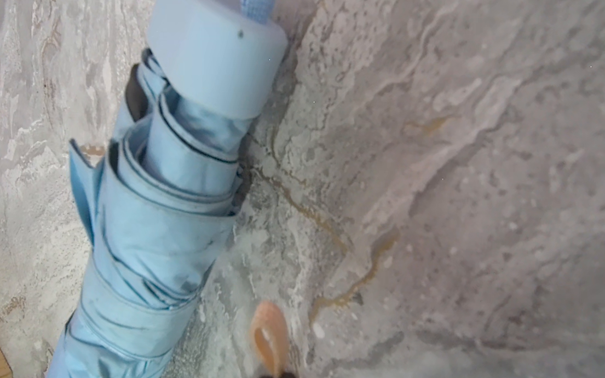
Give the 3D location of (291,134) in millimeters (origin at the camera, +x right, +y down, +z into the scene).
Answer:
(-4, -17, 123)

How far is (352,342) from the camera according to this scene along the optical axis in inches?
4.81

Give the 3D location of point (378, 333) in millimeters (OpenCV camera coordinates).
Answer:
(23, 41, 116)

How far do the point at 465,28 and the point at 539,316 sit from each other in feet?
0.21

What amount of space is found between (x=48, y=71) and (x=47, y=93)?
1.3cm

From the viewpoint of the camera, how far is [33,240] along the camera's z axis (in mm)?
275

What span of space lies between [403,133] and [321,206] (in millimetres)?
34

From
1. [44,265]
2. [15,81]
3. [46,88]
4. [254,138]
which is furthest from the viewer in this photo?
[44,265]

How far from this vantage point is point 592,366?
8.8cm

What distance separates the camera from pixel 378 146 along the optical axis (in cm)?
10.7

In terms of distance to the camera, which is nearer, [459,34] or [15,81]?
[459,34]

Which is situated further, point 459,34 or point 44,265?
point 44,265

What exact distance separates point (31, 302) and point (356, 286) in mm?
317

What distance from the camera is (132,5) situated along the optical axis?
0.522 ft

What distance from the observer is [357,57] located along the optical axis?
10.6 cm

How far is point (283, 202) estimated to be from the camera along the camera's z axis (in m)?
0.13

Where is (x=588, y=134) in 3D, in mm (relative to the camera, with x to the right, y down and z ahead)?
(59, -11, 82)

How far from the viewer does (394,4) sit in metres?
0.10

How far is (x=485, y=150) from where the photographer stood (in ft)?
0.30

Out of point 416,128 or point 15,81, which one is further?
point 15,81

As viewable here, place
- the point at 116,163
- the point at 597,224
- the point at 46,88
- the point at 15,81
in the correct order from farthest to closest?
the point at 15,81 > the point at 46,88 > the point at 116,163 > the point at 597,224

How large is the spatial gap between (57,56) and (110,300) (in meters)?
0.16

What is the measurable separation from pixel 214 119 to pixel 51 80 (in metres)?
0.18
